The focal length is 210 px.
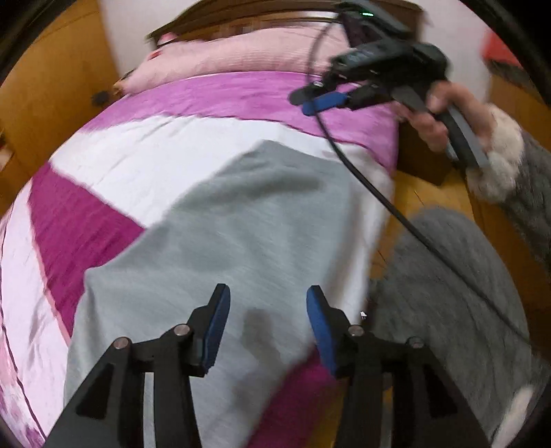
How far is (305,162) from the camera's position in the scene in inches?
9.63

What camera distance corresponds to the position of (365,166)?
0.869 ft

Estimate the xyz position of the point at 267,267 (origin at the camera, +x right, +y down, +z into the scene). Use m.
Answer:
(0.000, 0.028, 0.179)

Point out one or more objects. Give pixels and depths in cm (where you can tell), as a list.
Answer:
- pink pillow (220, 59): 65.0 cm
- black cable (362, 179)

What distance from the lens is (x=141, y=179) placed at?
0.30 metres

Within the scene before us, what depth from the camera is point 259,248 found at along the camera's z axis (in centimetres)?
19.1

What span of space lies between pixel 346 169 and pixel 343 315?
0.20 metres

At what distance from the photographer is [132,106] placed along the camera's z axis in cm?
70.9

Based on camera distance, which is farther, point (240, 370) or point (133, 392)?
point (240, 370)

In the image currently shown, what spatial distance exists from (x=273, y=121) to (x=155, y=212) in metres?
0.27

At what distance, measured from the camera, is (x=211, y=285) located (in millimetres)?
173

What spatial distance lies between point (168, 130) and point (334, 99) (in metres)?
0.38

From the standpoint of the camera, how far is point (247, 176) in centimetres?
23.0

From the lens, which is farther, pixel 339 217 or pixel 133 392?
pixel 339 217

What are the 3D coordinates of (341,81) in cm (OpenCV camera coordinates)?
(7.3, -15.1, 15.7)

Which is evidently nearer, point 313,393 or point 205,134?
point 313,393

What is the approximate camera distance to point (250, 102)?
0.43m

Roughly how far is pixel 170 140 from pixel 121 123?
43.7cm
